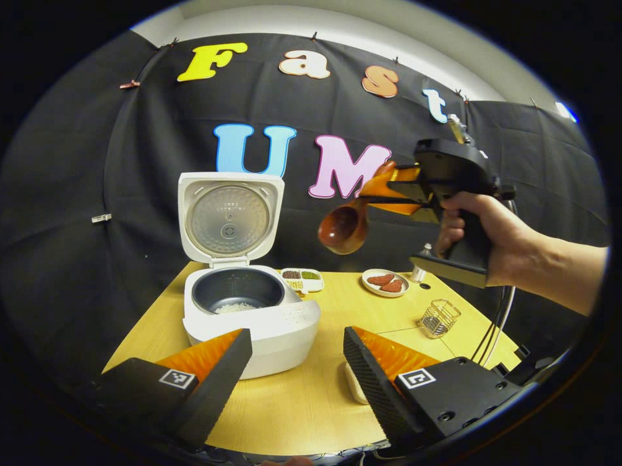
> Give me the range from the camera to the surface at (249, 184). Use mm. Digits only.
419
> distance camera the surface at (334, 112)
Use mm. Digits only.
711
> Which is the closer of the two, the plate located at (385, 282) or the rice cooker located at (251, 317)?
rice cooker
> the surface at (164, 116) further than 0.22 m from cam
yes
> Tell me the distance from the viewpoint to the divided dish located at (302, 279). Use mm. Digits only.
732
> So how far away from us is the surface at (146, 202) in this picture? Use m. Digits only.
0.643
